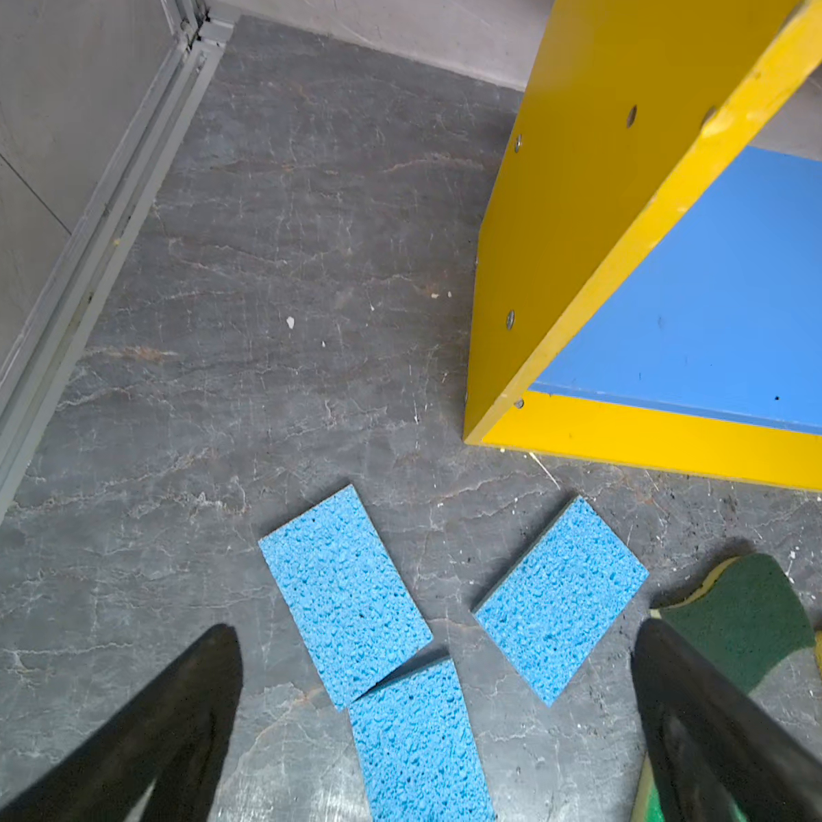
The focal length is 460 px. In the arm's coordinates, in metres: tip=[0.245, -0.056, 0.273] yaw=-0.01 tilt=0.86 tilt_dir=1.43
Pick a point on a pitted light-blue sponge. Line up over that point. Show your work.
Pitted light-blue sponge: at (557, 603)
Spot straight below the gripper: (388, 608)
Offset right in the image ≈ 0.124 m
Offset up in the image ≈ 0.002 m
Image right, in the arm's axes = (cos(yaw), sin(yaw)) = (cos(-0.01), sin(-0.01)) = (1.000, -0.010)
Image up, in the arm's axes = (-sin(yaw), cos(yaw)) = (0.010, 1.000)
Move = offset right · image right + offset up · image up = 0.124 · (1.000, -0.010) + 0.002 · (0.010, 1.000) = (0.124, 0.001) m
New position = tip + move = (0.245, -0.056) + (0.124, 0.001) = (0.369, -0.055) m
Length of the move = √(0.124² + 0.001²) = 0.124 m
Already lined up (within 0.02 m)? 0.124 ≥ 0.02, so no
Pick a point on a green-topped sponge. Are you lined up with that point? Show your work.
Green-topped sponge: at (744, 620)
Spot straight below the gripper: (388, 608)
Offset right in the image ≈ 0.267 m
Offset up in the image ≈ -0.010 m
Image right, in the arm's axes = (cos(yaw), sin(yaw)) = (cos(-0.01), sin(-0.01)) = (1.000, -0.010)
Image up, in the arm's axes = (-sin(yaw), cos(yaw)) = (0.010, 1.000)
Move = offset right · image right + offset up · image up = 0.267 · (1.000, -0.010) + (-0.010) · (0.010, 1.000) = (0.267, -0.013) m
New position = tip + move = (0.245, -0.056) + (0.267, -0.013) = (0.512, -0.069) m
Length of the move = √(0.267² + (-0.013)²) = 0.267 m
Lined up (within 0.02 m)? 0.267 ≥ 0.02, so no
